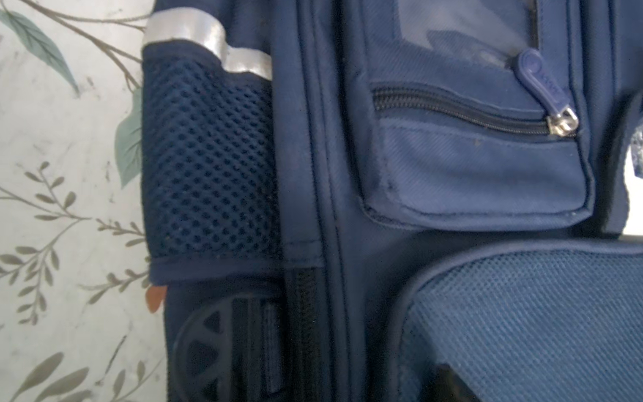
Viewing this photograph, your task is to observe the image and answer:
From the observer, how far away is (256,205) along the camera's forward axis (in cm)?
9.2

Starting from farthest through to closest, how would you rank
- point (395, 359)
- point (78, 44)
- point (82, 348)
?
point (78, 44), point (82, 348), point (395, 359)

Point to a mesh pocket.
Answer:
[209,162]

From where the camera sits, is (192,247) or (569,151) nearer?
(192,247)

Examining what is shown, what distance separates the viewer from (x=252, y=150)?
9.4cm

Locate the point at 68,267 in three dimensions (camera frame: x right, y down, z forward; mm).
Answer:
(-92, 23, 106)

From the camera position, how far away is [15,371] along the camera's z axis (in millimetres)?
96

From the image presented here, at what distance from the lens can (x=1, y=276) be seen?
0.101m

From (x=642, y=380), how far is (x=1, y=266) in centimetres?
24.0

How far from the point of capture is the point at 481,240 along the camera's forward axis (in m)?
0.100

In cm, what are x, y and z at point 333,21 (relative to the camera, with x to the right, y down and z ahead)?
(0.4, -5.5, 9.8)

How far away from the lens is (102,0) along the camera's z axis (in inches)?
5.23

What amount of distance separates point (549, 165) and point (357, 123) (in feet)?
0.273

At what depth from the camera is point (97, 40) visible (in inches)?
5.05

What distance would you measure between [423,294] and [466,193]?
36mm

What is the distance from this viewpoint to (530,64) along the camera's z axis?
0.115 metres

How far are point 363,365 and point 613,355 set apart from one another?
0.335 ft

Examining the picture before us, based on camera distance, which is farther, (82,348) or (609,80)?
(609,80)
